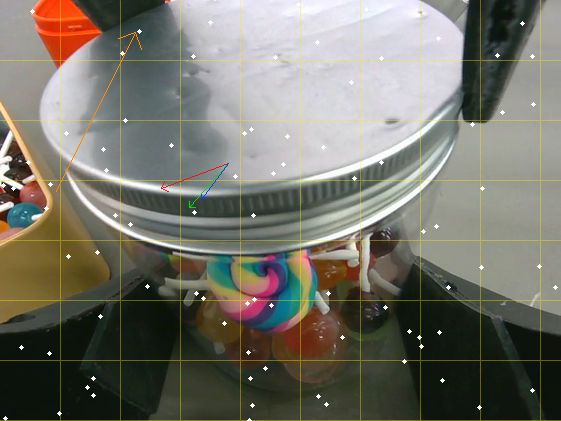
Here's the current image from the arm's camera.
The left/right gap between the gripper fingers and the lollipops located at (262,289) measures 5 mm to the left.
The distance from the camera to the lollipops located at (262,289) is 71 mm.
